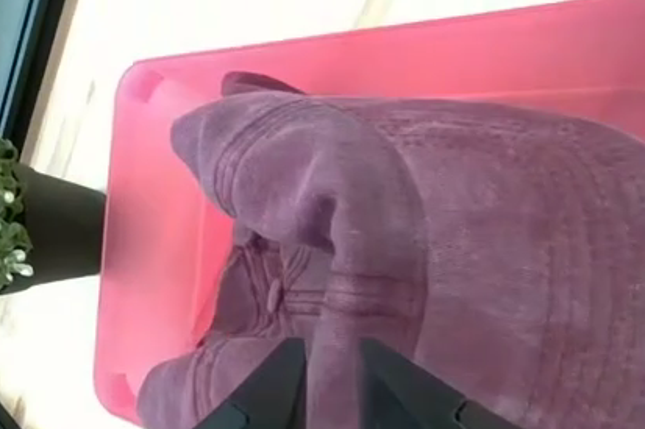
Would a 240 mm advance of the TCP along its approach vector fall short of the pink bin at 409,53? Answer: nope
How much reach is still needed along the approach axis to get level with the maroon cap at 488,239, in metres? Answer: The maroon cap at 488,239: 0.047 m.
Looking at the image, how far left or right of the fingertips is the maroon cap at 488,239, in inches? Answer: It's 1.9 in right.
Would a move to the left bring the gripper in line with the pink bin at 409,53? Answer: nope
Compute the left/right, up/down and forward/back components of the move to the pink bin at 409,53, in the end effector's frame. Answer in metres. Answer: Move 0.037 m right, 0.070 m up and 0.118 m forward.
